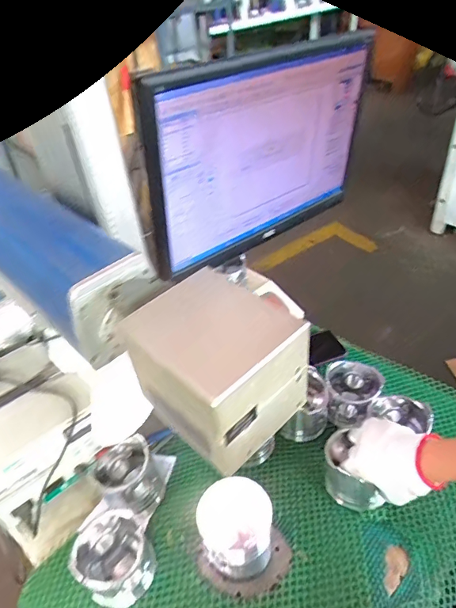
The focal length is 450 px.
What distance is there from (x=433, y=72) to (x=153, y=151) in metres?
2.294

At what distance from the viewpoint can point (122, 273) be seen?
0.424 meters

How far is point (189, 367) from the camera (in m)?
0.346

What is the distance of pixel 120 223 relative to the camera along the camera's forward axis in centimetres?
56.5

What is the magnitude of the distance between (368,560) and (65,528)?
0.434 m

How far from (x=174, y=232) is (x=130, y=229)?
77 mm

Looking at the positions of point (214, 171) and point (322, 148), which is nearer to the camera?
point (214, 171)

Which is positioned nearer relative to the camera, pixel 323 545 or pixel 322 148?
pixel 323 545

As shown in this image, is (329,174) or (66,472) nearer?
(66,472)

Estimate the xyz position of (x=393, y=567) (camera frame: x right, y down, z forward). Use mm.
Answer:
(214, 341, 584)

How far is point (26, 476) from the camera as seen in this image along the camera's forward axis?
0.646 meters

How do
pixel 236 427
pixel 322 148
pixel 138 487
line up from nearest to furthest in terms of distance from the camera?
pixel 236 427 → pixel 138 487 → pixel 322 148

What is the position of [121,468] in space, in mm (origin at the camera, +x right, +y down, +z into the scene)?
(-165, 254, 698)

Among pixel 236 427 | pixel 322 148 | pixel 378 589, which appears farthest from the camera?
pixel 322 148

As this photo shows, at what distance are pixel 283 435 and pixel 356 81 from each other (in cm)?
59.0

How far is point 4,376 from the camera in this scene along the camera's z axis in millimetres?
705

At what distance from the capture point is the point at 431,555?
59.9 centimetres

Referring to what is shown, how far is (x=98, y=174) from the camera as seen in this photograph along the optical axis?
518 millimetres

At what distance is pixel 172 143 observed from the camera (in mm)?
564

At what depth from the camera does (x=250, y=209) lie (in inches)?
28.82

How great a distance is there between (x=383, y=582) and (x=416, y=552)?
0.065m

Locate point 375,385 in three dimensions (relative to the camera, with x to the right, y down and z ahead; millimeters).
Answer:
(247, 137, 755)

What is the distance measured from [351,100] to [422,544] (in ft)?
2.238
